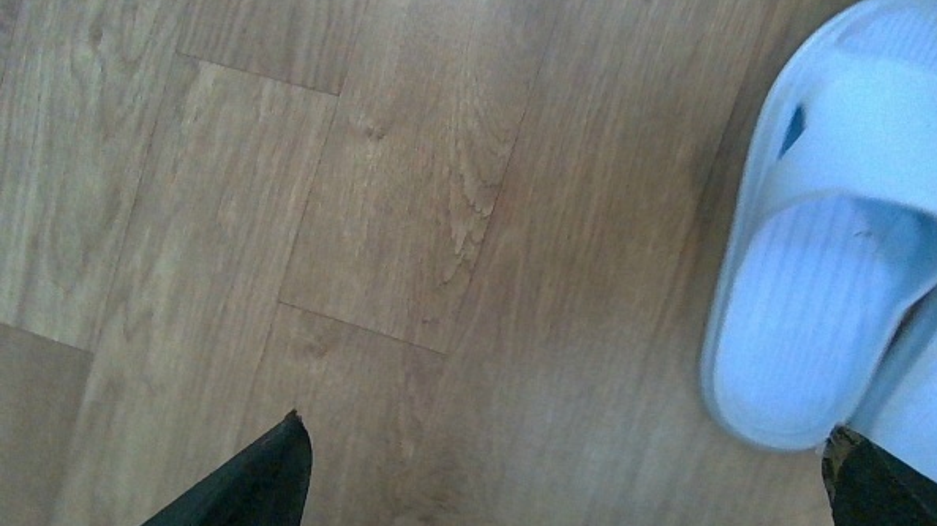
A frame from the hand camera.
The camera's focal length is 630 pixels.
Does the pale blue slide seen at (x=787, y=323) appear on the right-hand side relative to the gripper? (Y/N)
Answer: Y.
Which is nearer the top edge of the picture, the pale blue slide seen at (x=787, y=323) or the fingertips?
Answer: The pale blue slide seen at (x=787, y=323).
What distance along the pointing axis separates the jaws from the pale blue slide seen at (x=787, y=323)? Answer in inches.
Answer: 7.7 in.
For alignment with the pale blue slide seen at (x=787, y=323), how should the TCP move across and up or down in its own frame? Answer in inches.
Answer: Right 5.3 in; down 3.8 in.
